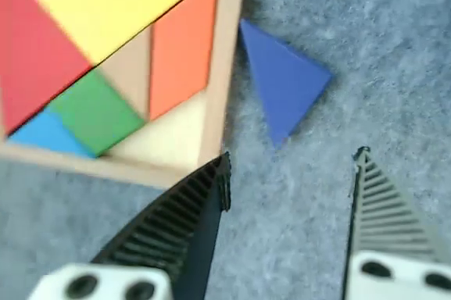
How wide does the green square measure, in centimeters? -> ~3 cm
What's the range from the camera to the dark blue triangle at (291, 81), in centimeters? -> ~16 cm
